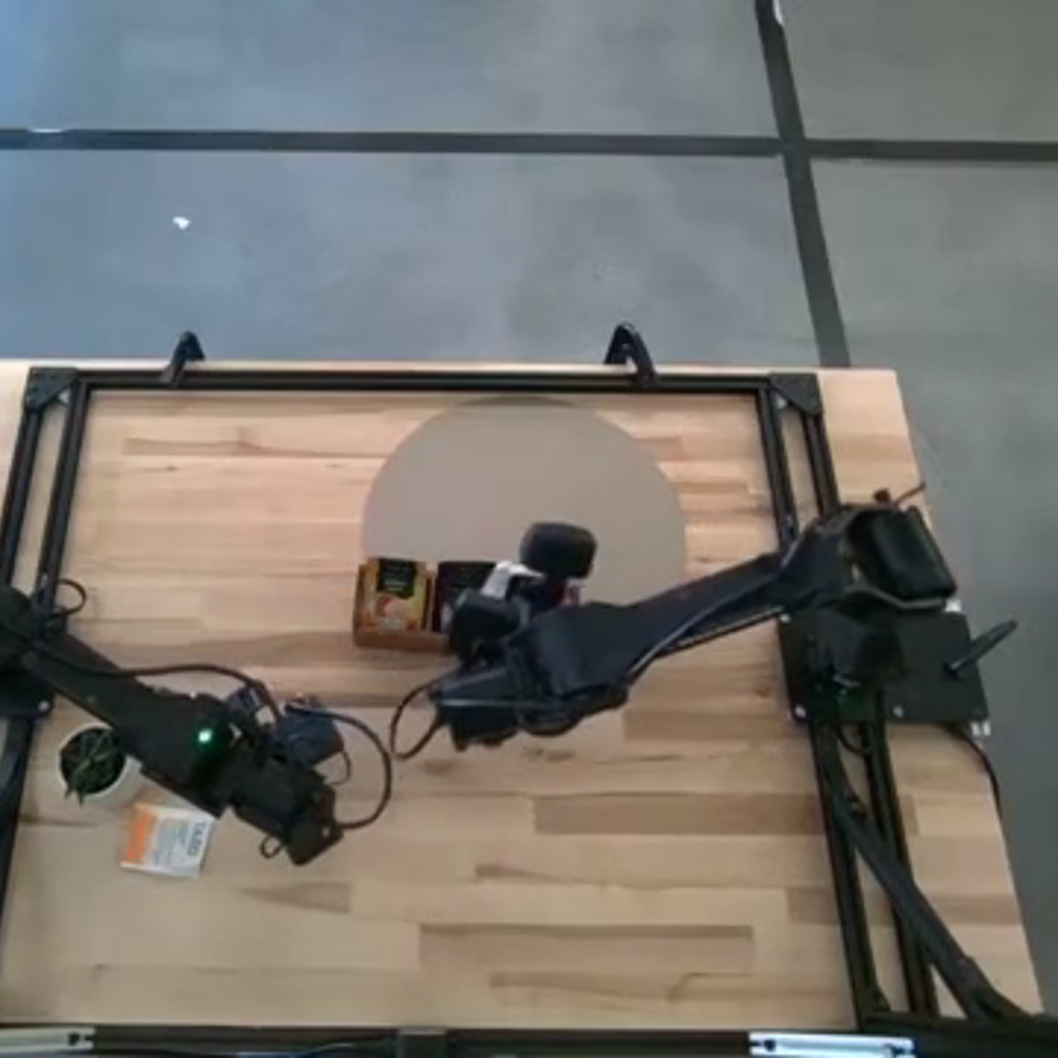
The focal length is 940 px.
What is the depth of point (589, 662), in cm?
68.7
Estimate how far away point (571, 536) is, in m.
0.82
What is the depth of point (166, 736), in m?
0.73
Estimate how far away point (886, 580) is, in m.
0.68
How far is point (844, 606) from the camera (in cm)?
66.3
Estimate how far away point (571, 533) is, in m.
0.83
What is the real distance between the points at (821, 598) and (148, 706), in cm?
50.1
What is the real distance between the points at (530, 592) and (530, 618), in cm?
4.1
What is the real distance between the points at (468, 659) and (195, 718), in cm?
25.1
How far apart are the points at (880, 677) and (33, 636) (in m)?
0.76
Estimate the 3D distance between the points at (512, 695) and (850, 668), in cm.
37.1
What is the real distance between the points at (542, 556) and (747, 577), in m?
0.20
